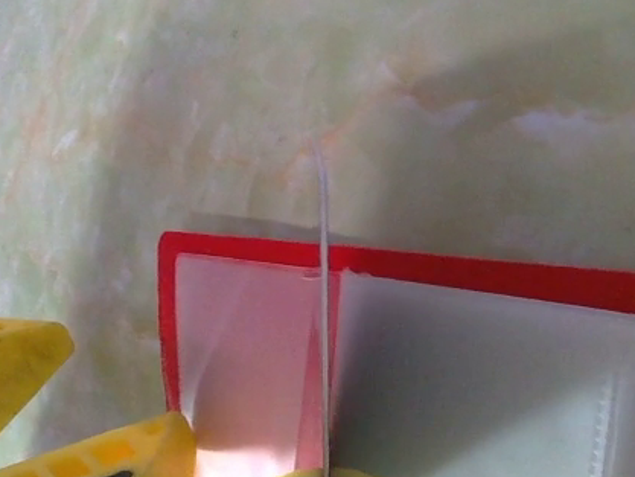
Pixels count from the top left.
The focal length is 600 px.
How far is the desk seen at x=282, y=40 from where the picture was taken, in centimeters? 16.9 centimeters
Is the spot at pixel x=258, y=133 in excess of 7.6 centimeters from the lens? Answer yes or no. yes
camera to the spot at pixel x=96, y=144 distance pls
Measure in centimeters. 25.4 centimeters
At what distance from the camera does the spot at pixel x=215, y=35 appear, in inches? 7.6 inches
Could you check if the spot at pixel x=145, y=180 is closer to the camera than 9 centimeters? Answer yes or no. no
